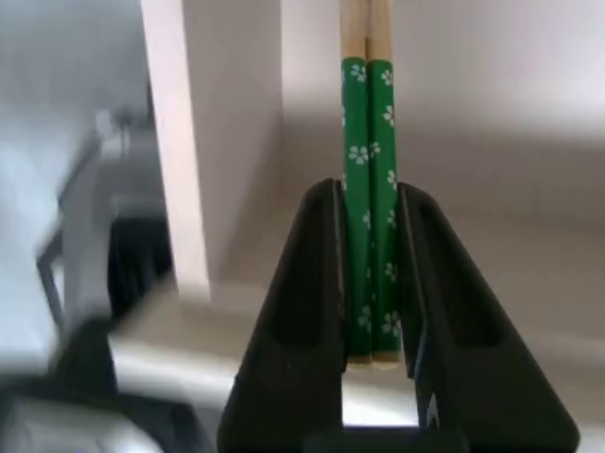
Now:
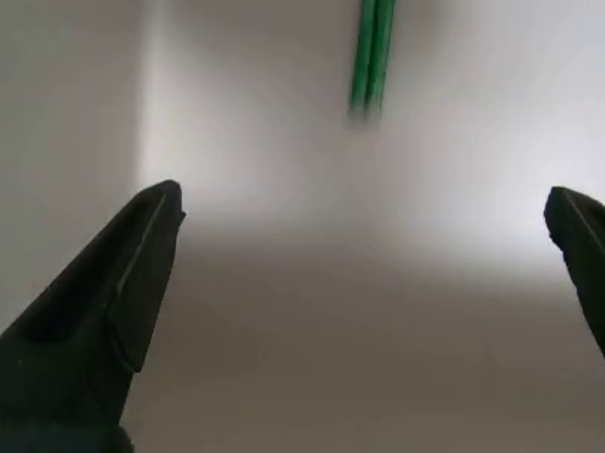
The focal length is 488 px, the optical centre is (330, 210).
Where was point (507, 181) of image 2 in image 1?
[549, 80]
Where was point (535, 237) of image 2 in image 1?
[576, 124]
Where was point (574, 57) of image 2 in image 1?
out of view
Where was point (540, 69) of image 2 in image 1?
out of view
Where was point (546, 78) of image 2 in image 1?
out of view
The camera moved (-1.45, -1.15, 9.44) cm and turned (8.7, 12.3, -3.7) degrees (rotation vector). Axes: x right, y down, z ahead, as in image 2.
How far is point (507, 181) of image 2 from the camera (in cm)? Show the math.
Match in image 1: (549, 80)
Lens distortion: small
Corrected for the turn = (549, 80) rotated by (-8.7, -12.3, 3.7) degrees = (433, 173)
Shift in x = 433 − 507 = -74 px
Pixels from centre = 433 − 330 = 103 px
Depth = (focal length × move right − pixels from centre × move ahead) / shift = (488 × (-1.45) − 103 × 9.44) / (-74) = (-707.6 − 972.32) / (-74) = -1679.92 / (-74) = 22.7 cm
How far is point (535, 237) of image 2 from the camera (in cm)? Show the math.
Match in image 1: (576, 124)
Lens distortion: small
Corrected for the turn = (576, 124) rotated by (-8.7, -12.3, 3.7) degrees = (456, 214)
Shift in x = 456 − 535 = -79 px
Pixels from centre = 456 − 330 = 126 px
Depth = (focal length × move right − pixels from centre × move ahead) / shift = (488 × (-1.45) − 126 × 9.44) / (-79) = (-707.6 − 1189.44) / (-79) = -1897.04 / (-79) = 24.0 cm
